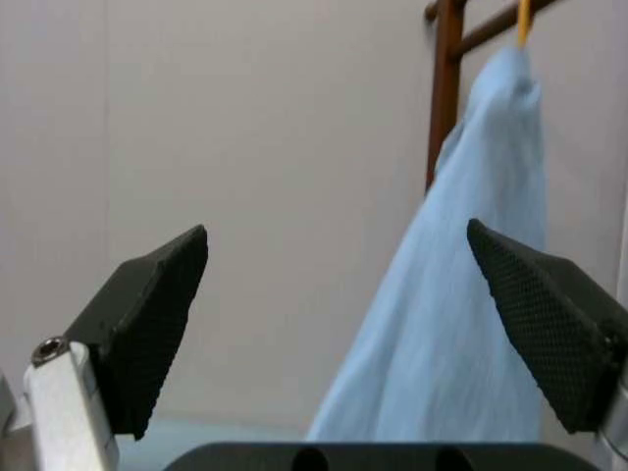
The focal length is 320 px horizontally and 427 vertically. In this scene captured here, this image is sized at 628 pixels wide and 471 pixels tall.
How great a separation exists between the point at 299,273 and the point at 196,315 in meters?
0.250

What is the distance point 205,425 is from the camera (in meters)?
0.738

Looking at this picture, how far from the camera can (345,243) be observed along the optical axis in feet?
2.313

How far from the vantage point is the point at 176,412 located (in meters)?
0.753

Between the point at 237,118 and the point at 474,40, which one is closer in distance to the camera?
the point at 474,40

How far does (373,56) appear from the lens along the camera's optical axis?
67.6 cm

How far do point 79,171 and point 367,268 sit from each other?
67.9 centimetres

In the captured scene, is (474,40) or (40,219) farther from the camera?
(40,219)

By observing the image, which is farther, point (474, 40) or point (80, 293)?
point (80, 293)

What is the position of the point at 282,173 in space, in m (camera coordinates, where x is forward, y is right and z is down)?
(0.702, -0.064, -0.103)

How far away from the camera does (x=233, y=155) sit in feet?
2.310

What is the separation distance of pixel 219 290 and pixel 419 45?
1.953 feet

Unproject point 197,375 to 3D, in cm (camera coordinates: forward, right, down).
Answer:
(74.1, -26.7, 24.6)

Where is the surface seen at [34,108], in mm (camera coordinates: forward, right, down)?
(716, -632, -217)

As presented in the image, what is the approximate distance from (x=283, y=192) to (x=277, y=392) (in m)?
0.345

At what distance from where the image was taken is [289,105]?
0.691 meters

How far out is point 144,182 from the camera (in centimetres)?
71.8

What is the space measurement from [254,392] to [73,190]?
0.548 meters

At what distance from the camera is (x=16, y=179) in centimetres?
73.1

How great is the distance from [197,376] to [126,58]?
0.564 m

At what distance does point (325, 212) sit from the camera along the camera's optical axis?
0.703 meters
